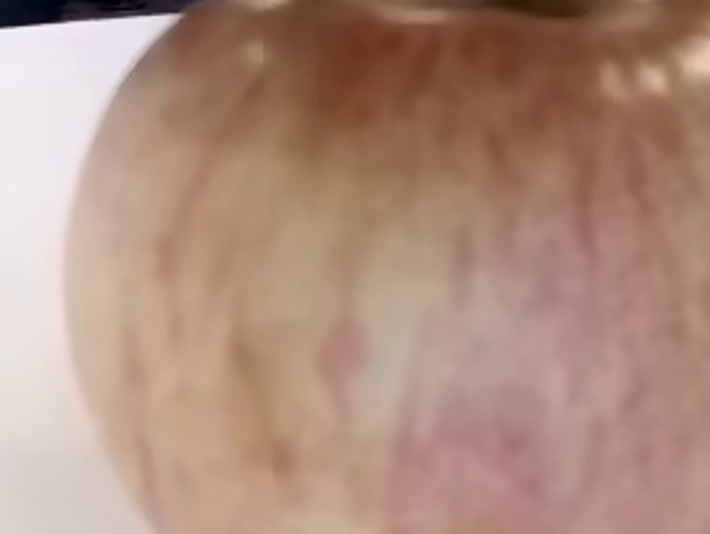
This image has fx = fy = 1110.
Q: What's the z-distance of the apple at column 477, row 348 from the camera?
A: around 2.7 in
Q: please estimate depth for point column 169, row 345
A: around 3.0 in
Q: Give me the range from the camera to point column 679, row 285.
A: around 2.8 in
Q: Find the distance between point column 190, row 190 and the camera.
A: around 2.9 in
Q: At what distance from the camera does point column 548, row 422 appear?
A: around 2.8 in
